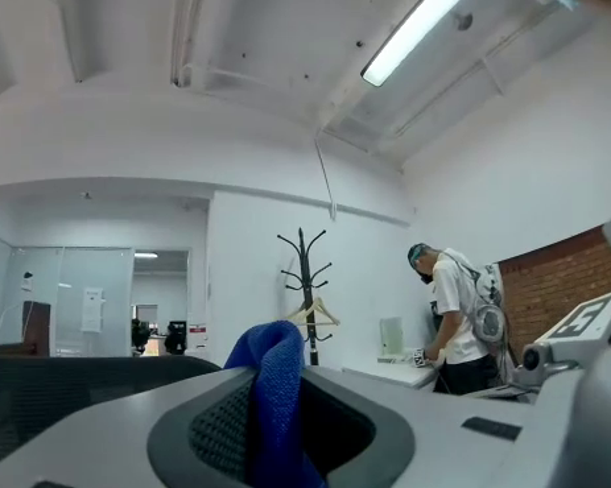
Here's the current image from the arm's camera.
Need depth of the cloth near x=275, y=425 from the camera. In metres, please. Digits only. 0.06
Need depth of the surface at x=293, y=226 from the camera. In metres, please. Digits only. 1.60
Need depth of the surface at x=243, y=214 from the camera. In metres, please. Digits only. 1.43
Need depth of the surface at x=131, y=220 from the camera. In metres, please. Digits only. 2.49
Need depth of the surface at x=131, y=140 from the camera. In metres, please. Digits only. 1.15
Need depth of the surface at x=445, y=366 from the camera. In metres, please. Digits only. 1.00
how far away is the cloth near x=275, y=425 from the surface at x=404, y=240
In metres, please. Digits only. 2.55
